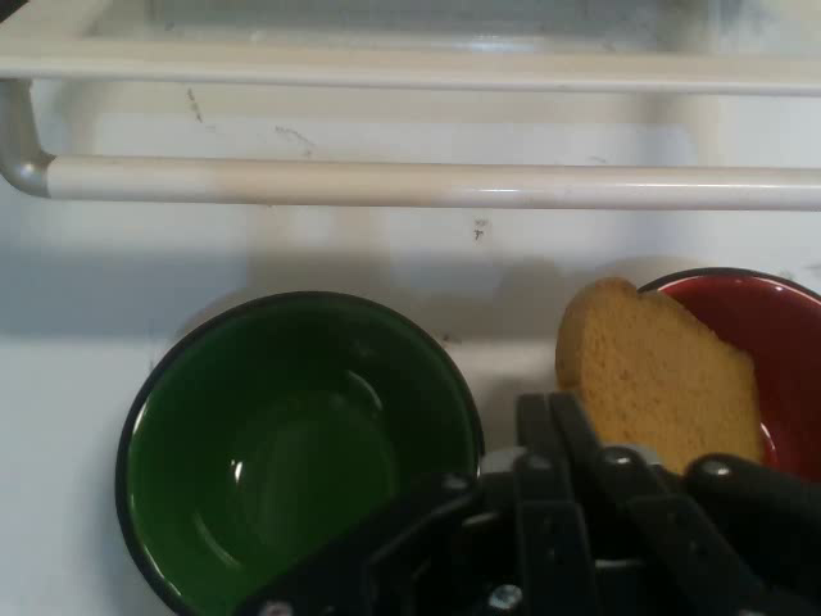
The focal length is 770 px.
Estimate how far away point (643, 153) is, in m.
0.481
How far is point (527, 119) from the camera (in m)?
0.489
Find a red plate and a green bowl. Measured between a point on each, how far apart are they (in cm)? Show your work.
Red plate: pixel (757, 321), depth ≈ 38.7 cm
Green bowl: pixel (296, 448), depth ≈ 38.7 cm
Offset in the image plane ≈ 23.7 cm
Depth offset = 38.7 − 38.7 = 0.0 cm
Total distance = √(offset in the image plane² + depth offset²) = √(23.7² + 0.0²) = 23.7 cm
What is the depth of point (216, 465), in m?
0.376
